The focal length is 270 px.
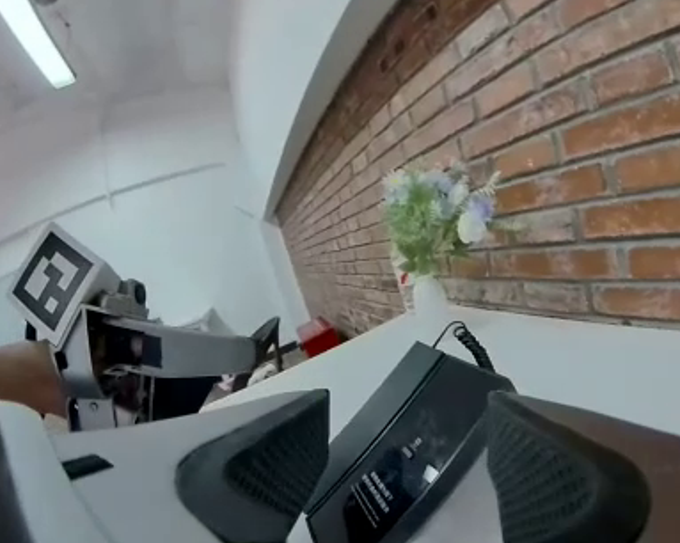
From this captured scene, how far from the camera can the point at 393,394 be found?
9.10 inches

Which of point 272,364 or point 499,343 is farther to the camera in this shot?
point 272,364

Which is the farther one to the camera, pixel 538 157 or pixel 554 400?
pixel 538 157

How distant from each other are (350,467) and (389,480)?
45 millimetres

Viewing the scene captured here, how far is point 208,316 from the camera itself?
2.603 metres

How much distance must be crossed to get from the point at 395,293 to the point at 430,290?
44.0 centimetres

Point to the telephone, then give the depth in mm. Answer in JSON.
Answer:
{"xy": [402, 465], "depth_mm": 168}

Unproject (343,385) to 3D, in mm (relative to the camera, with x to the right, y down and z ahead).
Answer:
(1, 192, 437)

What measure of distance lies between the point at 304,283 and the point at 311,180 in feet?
4.100

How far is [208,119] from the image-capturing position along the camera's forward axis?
2.689 metres

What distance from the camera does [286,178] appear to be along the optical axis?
1.624 metres

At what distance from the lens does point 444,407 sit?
0.181m

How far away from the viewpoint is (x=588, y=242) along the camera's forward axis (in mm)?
276

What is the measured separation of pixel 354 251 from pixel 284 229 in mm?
1608

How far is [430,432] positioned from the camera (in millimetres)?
174

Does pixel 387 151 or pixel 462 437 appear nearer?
pixel 462 437

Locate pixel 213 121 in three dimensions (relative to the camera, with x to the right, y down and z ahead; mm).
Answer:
(-1455, -1620, 2708)

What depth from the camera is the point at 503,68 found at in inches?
12.03
